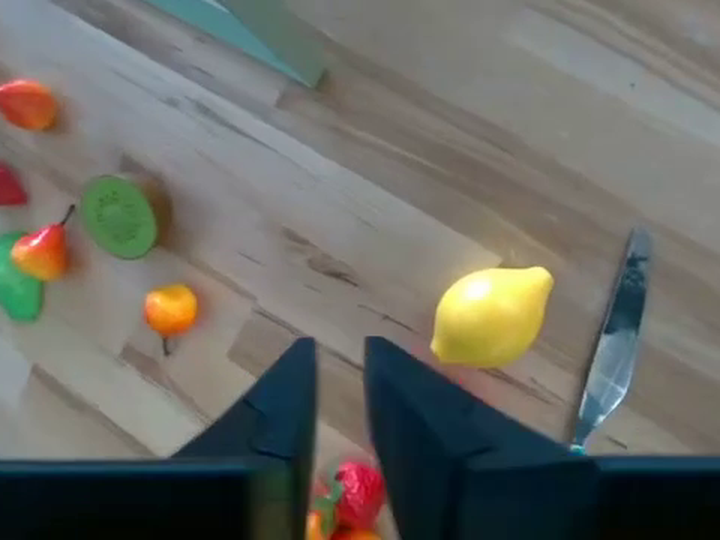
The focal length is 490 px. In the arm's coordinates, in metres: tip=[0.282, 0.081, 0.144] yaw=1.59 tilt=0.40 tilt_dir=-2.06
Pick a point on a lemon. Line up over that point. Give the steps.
Lemon: pixel (494, 314)
Spot straight below the gripper: (423, 258)
Error right in the picture ≈ 0.035 m
Error up in the picture ≈ -0.018 m
Picture right, in the arm's axes = (cos(yaw), sin(yaw)) = (cos(1.59), sin(1.59)) = (-0.019, 1.000)
Picture up, in the arm's axes = (-sin(yaw), cos(yaw)) = (-1.000, -0.019)
Move = error right × picture right + error up × picture up = 0.035 × (-0.019, 1.000) + (-0.018) × (-1.000, -0.019) = (0.017, 0.035) m
Goal = tip + move = (0.282, 0.081) + (0.017, 0.035) = (0.299, 0.116) m
Distance to move = √(0.017² + 0.035²) = 0.039 m
Already lined up (within 0.02 m)? 0.039 ≥ 0.02, so no
